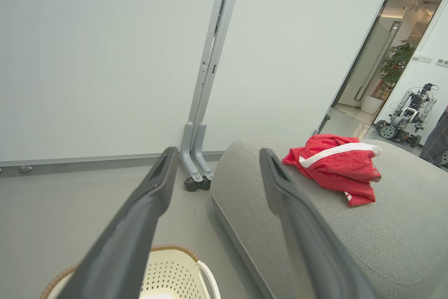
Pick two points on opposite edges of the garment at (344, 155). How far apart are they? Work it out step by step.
Physical size ~ 13.4 cm
Opposite edges: (324, 187), (355, 138)
Size in pixels = sqrt((355 - 324)**2 + (187 - 138)**2) = 58 px
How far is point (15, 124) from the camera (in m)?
0.59
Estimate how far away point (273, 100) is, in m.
1.09
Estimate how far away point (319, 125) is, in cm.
143.9
